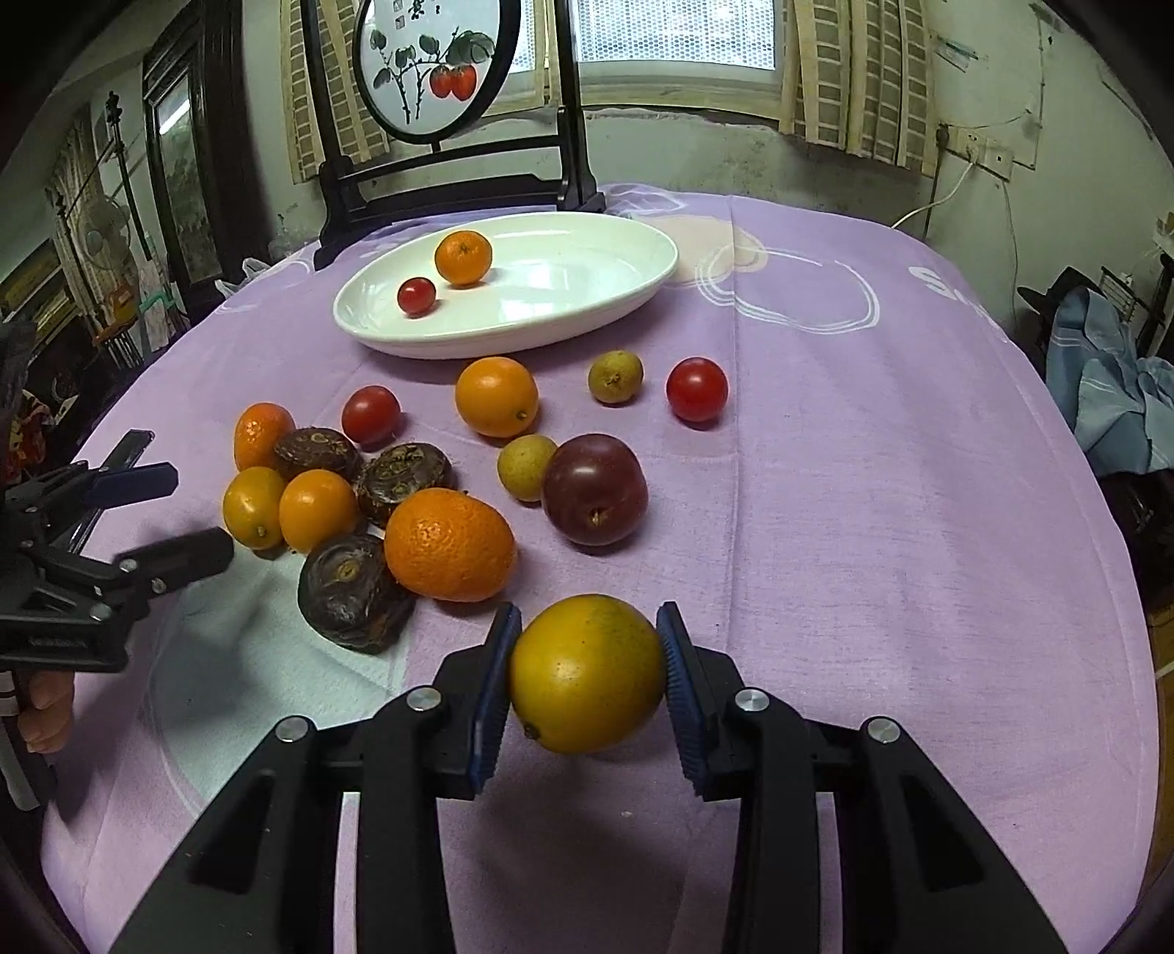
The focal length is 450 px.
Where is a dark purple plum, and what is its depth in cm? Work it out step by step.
Position in the image: (595, 489)
Endpoints: (568, 440), (619, 542)
Apparent size = √((619 − 568)² + (542 − 440)²) = 114 px
Physical size ≈ 4.0 cm
Distance from the camera = focal length × physical size ÷ apparent size = 450 × 4.0 ÷ 114 = 15.8 cm
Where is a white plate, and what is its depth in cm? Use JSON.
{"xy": [588, 309], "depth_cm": 22.1}
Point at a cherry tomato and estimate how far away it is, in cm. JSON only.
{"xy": [417, 296], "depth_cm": 28.2}
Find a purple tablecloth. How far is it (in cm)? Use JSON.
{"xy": [881, 514], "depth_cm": 16.3}
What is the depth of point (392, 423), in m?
0.208
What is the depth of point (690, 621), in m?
0.147
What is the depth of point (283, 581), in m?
0.165
